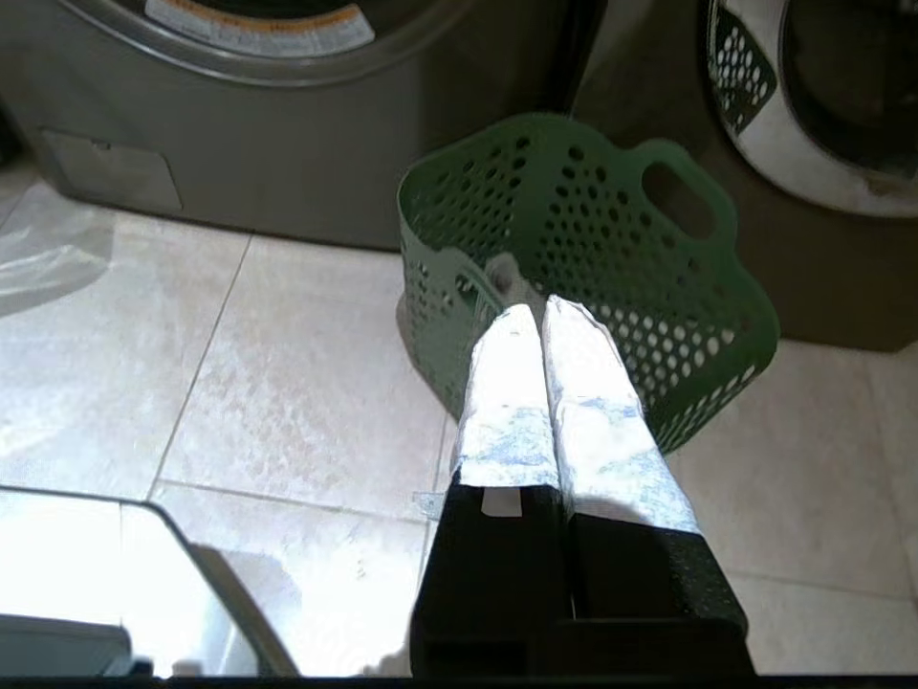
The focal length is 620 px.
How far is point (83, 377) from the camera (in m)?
0.789
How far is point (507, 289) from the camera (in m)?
0.828
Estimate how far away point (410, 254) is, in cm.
62.8
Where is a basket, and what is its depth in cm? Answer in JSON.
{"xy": [608, 202], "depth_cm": 73.8}
